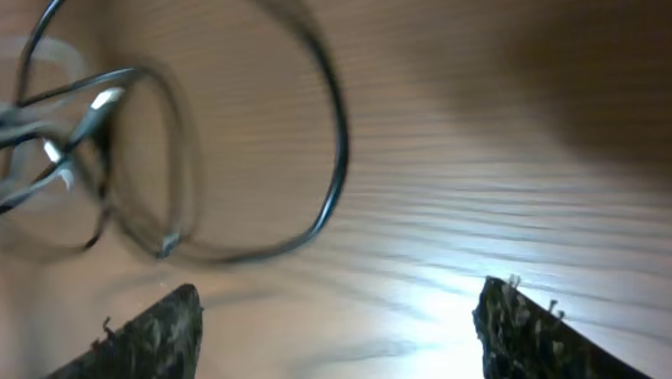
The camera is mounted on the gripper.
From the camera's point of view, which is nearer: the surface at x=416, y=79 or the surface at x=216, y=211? the surface at x=416, y=79
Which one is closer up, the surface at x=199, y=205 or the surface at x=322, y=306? the surface at x=322, y=306
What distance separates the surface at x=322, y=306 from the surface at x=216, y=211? 8.1 centimetres
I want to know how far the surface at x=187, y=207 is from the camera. 24.1 centimetres
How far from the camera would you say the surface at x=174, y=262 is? 25.6 centimetres
